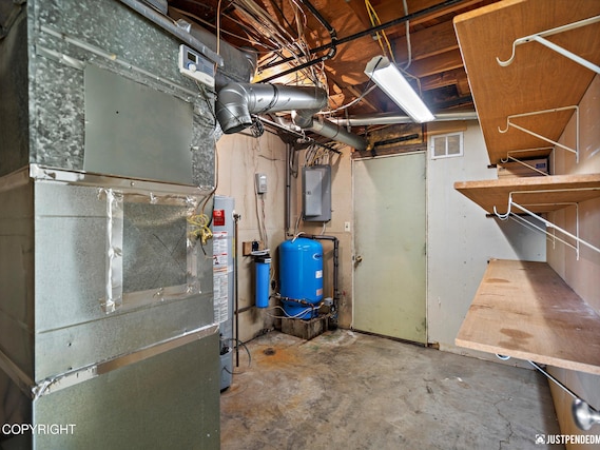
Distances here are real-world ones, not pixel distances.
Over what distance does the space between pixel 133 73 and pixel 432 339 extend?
11.9 feet

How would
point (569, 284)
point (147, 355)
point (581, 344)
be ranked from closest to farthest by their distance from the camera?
point (581, 344), point (147, 355), point (569, 284)

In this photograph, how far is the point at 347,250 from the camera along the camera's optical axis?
3965 mm

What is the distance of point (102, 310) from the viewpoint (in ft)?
3.52

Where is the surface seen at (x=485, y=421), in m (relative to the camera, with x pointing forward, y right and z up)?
(2.11, 1.32, -1.40)

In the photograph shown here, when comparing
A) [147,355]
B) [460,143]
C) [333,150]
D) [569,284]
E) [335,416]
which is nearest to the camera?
[147,355]

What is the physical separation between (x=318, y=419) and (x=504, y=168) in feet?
7.71

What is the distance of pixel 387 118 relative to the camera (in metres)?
3.05

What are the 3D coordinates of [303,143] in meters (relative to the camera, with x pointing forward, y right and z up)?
(4.11, 0.04, 1.14)

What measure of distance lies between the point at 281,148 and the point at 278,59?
1674mm

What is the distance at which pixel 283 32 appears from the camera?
191 cm

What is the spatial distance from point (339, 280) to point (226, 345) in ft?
6.44

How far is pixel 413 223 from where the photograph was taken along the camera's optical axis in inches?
138

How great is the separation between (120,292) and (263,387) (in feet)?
5.96

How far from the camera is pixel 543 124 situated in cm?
155

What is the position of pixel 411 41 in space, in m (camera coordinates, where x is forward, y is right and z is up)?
(2.16, 0.82, 1.34)

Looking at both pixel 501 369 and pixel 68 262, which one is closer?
pixel 68 262

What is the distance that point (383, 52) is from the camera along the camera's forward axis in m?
2.09

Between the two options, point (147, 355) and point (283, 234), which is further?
point (283, 234)

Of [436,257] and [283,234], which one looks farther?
[283,234]

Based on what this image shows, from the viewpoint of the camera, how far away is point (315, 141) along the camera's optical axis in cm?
375

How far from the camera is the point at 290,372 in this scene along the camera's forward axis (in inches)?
109

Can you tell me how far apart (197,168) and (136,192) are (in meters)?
0.33
